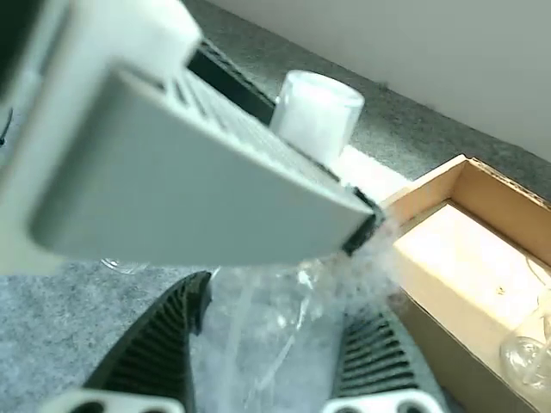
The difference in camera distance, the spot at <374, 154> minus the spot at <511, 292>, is 101 millimetres.
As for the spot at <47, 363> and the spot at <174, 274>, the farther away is the spot at <174, 274>.
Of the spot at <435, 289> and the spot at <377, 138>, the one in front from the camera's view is the spot at <435, 289>.
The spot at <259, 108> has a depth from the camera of 107 millimetres.
